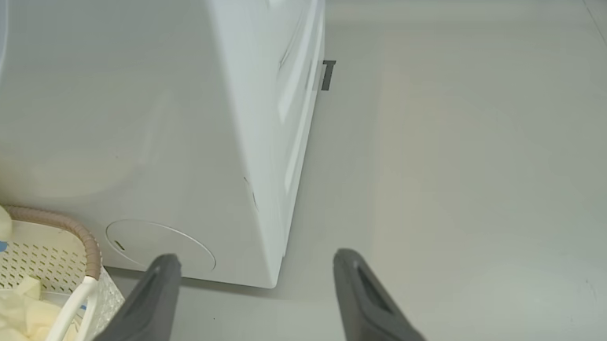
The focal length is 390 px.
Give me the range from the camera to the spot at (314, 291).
Looks like 0.418 meters.
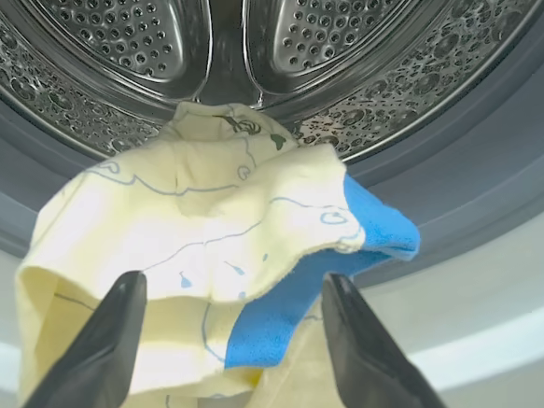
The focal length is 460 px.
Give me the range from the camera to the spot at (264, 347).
Looks like 0.185 meters.
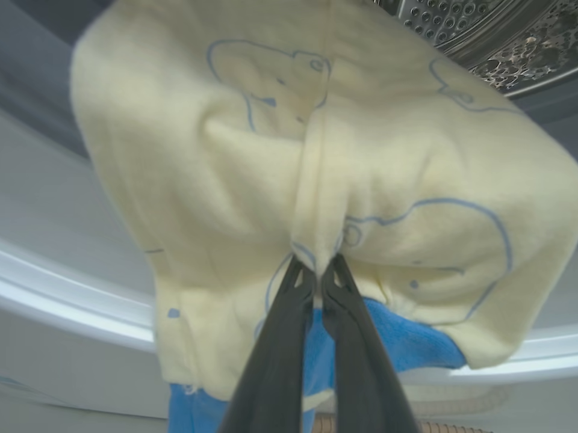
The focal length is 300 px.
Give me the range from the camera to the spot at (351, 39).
Looks like 0.129 meters.
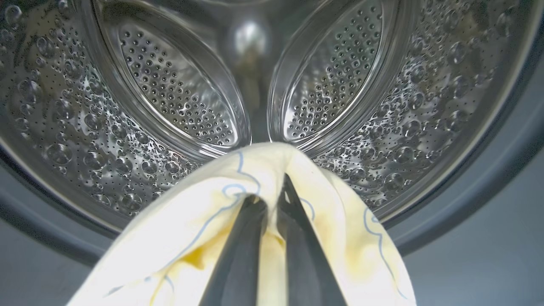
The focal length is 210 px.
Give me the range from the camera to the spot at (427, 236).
Looks like 0.148 meters.
